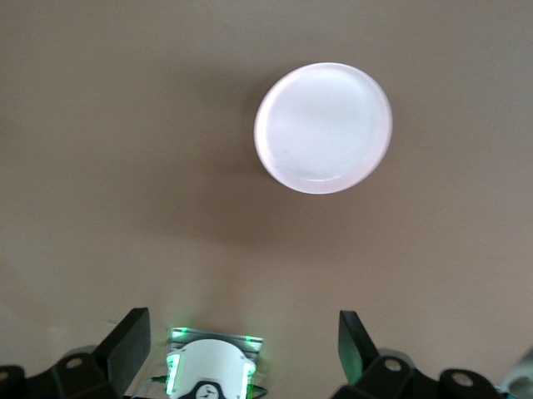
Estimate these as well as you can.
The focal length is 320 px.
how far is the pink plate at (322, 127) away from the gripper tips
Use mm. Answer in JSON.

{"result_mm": 347}

